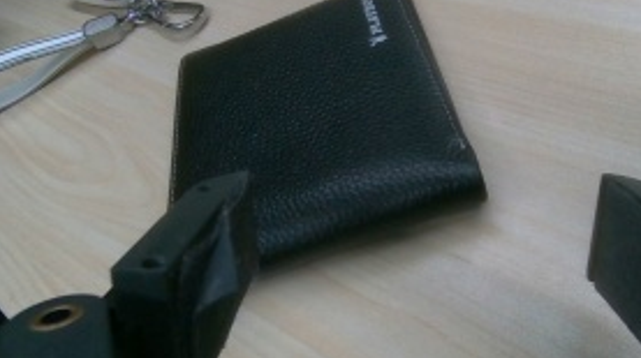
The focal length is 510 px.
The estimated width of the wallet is 9.6 cm.
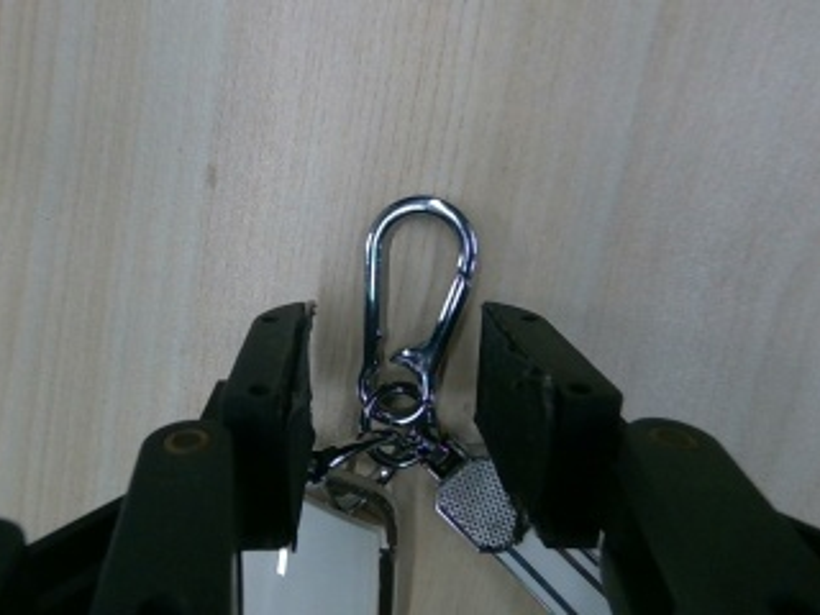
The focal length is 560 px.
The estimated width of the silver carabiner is 1.9 cm.
